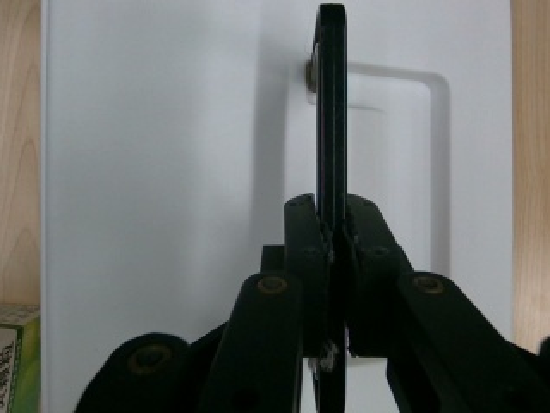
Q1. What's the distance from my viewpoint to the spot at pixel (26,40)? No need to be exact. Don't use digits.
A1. Ten inches

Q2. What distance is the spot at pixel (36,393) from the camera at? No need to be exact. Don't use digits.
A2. Ten inches

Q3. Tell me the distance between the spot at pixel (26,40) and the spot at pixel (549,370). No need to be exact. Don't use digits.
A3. Twelve inches

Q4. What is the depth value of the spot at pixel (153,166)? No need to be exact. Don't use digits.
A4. Seven inches

